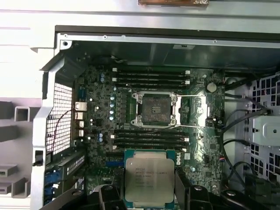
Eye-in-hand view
From the lens, the green motherboard at (98,144) is about 36.3 cm away.
Judging by eye, the spot at (254,136) is 28.1 cm from the camera.
Along the camera's viewing axis, the shiny bracket at (192,108) is 36.4 cm out.
The distance from the green motherboard at (98,144) to the shiny bracket at (192,108) is 20.9 cm.
The actual distance between the cpu at (150,181) and the spot at (76,120) is close to 23.8 cm.
The distance from the camera to the cpu at (150,181) comes out to 15.0 cm.
